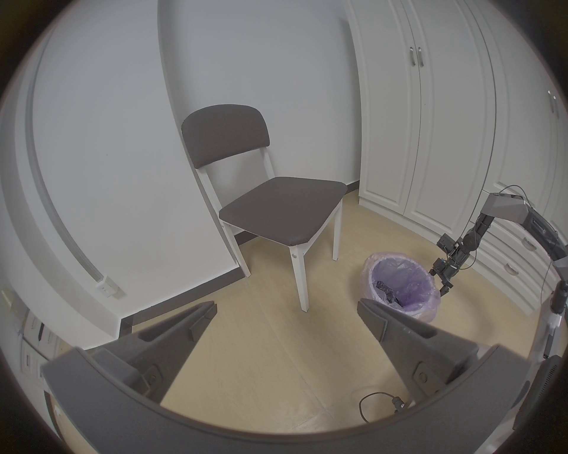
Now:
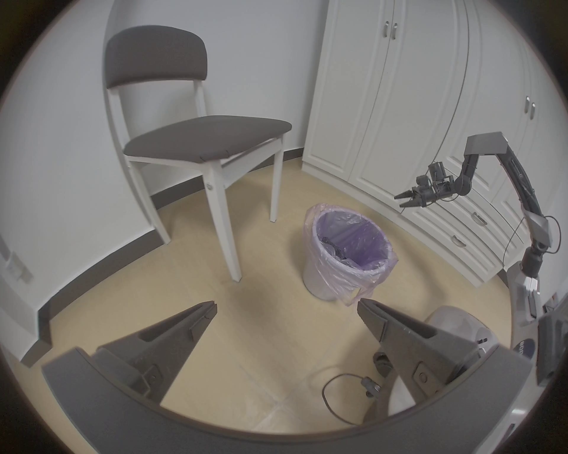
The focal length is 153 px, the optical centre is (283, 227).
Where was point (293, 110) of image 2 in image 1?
[346, 149]
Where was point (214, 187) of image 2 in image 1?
[298, 256]
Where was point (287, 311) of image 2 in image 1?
[343, 339]
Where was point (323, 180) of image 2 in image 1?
[380, 214]
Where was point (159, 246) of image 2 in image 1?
[241, 279]
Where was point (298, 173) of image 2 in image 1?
[356, 207]
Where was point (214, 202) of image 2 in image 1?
[296, 263]
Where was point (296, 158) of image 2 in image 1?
[353, 192]
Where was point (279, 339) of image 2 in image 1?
[334, 360]
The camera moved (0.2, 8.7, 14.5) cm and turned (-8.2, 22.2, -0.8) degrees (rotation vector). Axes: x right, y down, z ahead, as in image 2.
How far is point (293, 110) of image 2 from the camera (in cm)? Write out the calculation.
In image 1: (346, 149)
Lens distortion: too large to triangulate
Estimated depth ≈ 101.1 cm
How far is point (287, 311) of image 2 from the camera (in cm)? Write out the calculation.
In image 1: (343, 339)
Lens distortion: too large to triangulate
Estimated depth ≈ 45.0 cm
